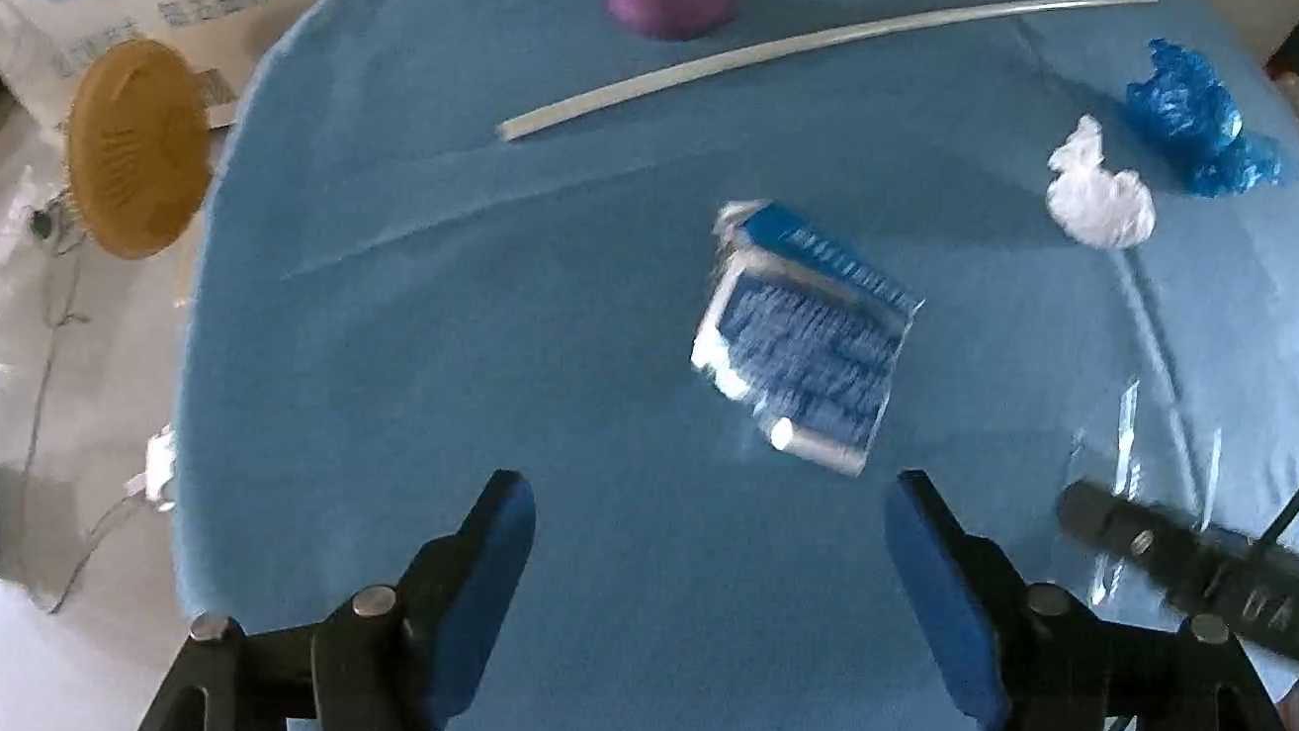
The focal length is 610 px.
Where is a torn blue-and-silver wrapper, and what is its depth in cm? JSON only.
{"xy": [807, 336], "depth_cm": 19.4}
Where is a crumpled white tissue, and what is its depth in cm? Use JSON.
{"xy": [1098, 198], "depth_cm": 22.7}
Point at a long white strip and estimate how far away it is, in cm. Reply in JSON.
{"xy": [805, 43], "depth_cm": 27.8}
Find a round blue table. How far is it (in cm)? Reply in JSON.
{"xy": [510, 336], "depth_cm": 20.1}
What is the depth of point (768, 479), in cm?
19.1
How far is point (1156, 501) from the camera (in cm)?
20.1
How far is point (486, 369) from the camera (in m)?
0.20
